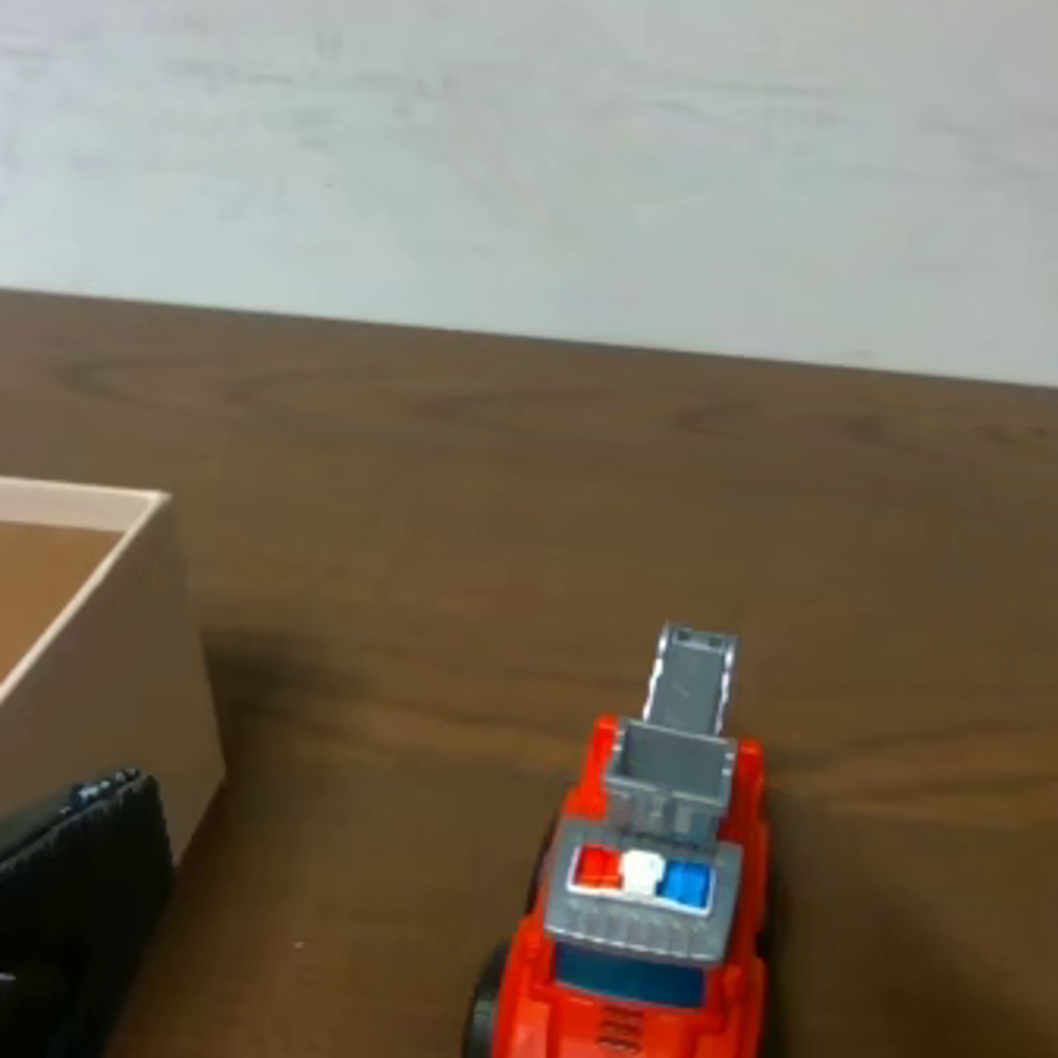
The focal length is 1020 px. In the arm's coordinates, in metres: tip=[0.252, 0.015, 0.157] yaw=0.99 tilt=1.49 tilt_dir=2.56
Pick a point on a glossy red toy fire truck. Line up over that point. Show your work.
Glossy red toy fire truck: at (626, 974)
Where the gripper would land: below the picture
Error right in the picture ~ 0.000 m
Error up in the picture ~ 0.068 m
Picture right, in the arm's axes = (cos(yaw), sin(yaw)) = (cos(0.99), sin(0.99)) = (0.549, 0.836)
Picture up, in the arm's axes = (-sin(yaw), cos(yaw)) = (-0.836, 0.549)
Move = error right * picture right + error up * picture up = 0.000 * (0.549, 0.836) + 0.068 * (-0.836, 0.549) = (-0.057, 0.037) m
Target = tip + move = (0.252, 0.015) + (-0.057, 0.037) = (0.195, 0.052) m
Length of the move = sqrt((-0.057)**2 + 0.037**2) = 0.068 m
Lined up to begin with (within 0.02 m)? 0.068 >= 0.02, so no
